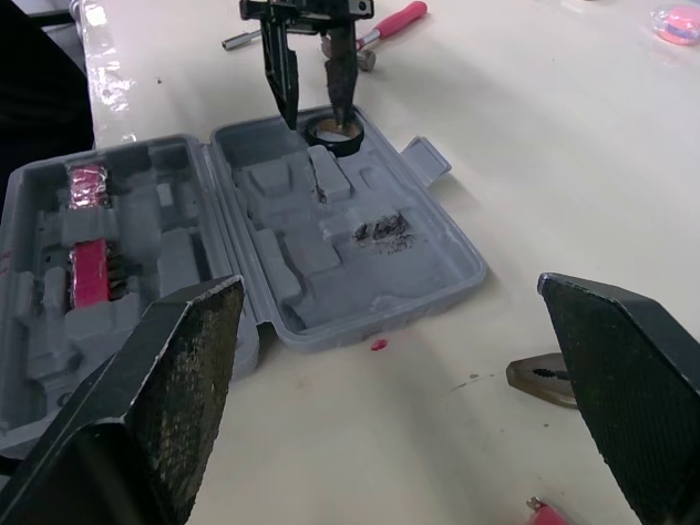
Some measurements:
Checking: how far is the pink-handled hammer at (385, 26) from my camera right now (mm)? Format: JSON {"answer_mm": 466}
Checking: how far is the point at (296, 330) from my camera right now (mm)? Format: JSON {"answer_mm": 222}
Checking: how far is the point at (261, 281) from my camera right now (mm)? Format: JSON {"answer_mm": 236}
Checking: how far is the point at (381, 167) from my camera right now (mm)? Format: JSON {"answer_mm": 311}
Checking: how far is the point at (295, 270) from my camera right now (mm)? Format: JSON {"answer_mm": 251}
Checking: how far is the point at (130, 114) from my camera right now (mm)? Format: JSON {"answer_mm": 385}
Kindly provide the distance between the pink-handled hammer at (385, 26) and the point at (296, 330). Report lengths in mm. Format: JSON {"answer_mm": 383}
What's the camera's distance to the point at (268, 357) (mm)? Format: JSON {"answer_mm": 225}
